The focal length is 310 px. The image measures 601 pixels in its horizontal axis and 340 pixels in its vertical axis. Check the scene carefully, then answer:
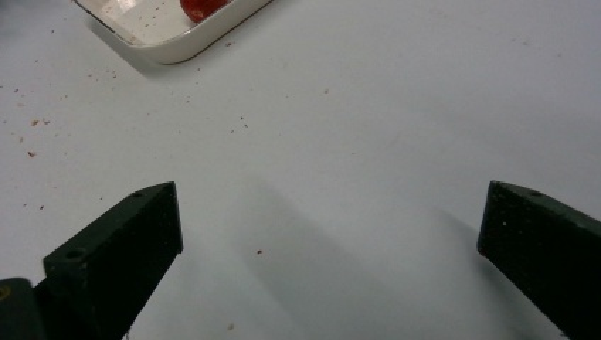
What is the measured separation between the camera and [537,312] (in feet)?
0.292

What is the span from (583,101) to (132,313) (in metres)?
0.170

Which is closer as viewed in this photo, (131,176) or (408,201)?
(408,201)

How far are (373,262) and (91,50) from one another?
24.4 cm

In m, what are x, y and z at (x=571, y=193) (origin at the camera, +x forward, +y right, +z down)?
(0.105, 0.093, 0.008)

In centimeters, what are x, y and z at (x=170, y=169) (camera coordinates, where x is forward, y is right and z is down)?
(14.7, -6.2, 0.0)

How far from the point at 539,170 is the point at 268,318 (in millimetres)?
110

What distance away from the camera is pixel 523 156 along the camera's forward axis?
115 mm

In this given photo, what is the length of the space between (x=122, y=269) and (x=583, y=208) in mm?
136

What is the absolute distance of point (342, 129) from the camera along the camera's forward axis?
0.456ft

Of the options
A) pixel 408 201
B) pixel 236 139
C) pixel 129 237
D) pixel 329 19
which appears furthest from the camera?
pixel 329 19

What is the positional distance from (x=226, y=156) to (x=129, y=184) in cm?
4.9

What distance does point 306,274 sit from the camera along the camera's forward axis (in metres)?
0.108

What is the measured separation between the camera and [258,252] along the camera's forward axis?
116 millimetres

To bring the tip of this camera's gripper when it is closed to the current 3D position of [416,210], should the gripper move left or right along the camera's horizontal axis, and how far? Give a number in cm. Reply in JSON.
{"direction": "right", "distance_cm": 3.4}

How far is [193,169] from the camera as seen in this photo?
144 millimetres

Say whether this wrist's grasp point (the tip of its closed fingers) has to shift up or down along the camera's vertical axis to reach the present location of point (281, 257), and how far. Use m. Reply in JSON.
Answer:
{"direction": "down", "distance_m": 0.026}

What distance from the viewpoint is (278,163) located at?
0.446 feet

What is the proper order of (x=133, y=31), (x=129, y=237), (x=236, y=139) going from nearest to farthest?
(x=129, y=237) → (x=236, y=139) → (x=133, y=31)

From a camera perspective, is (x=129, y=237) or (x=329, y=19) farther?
(x=329, y=19)

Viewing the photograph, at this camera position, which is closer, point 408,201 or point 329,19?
point 408,201

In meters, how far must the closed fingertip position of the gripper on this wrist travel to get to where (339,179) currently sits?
0.015

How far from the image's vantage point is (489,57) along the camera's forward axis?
0.145 m

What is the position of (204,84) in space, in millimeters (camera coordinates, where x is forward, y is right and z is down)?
(176, -54, -49)

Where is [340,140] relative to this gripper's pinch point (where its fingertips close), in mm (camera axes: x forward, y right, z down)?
(23, 9, -19)

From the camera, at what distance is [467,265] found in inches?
3.91

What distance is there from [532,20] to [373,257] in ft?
0.475
